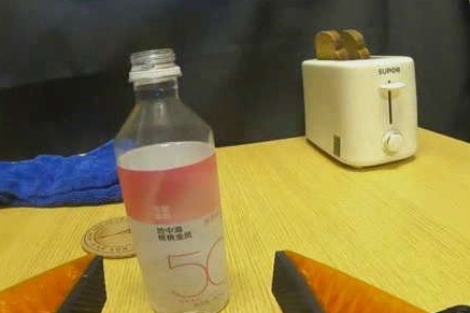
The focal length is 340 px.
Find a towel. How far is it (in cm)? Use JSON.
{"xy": [52, 181], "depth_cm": 46.5}
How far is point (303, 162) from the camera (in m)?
0.501
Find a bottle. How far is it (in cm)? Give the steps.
Pixel: (167, 156)
Edge pixels: (123, 192), (218, 178)
Size in pixels = √((218 − 123)² + (192 − 178)²) = 96 px
Physical size ≈ 5.1 cm
Distance from the camera = focal length × physical size / size in pixels = 340 × 5.1 / 96 = 18.1 cm
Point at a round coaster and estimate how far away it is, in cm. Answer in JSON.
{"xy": [110, 235], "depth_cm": 33.0}
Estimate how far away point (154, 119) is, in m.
0.174
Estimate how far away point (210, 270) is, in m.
0.183
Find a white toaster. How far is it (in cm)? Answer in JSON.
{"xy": [358, 91], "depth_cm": 39.2}
